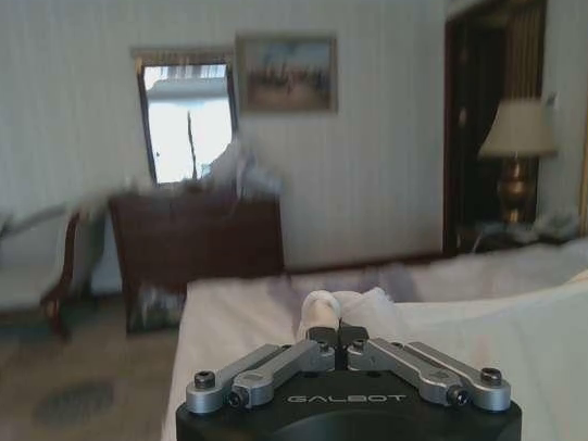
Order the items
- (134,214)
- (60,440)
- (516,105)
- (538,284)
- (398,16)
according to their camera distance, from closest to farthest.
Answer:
(538,284)
(60,440)
(516,105)
(134,214)
(398,16)

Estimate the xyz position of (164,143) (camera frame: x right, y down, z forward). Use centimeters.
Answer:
(-97.8, -57.9, 330.6)

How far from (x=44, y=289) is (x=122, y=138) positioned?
1.23 m

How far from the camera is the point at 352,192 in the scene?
3.67 m

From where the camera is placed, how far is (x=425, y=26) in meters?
3.53

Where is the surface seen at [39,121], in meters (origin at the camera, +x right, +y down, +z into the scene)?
(-1.829, -0.715, 3.164)

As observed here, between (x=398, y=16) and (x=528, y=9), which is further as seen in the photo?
(x=398, y=16)

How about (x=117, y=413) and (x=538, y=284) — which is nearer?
(x=538, y=284)

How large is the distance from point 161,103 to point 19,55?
0.98m

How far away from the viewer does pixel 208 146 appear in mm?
3369

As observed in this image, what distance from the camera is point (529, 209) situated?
100.04 inches

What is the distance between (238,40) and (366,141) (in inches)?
50.53

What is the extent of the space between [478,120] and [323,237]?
64.13 inches

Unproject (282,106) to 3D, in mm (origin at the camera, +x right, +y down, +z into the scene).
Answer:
(-92, -900, 3441)

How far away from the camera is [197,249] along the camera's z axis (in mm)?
3040

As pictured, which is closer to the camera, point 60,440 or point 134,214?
point 60,440

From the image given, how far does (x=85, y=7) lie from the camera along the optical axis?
10.142ft

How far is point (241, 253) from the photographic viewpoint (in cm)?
309.8

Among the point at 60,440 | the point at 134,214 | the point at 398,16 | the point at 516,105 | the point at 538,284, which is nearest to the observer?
the point at 538,284

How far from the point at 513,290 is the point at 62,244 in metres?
2.47

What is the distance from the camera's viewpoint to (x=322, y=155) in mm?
3566

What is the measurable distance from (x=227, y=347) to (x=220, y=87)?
100.70 inches

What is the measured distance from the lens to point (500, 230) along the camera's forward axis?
237.3cm
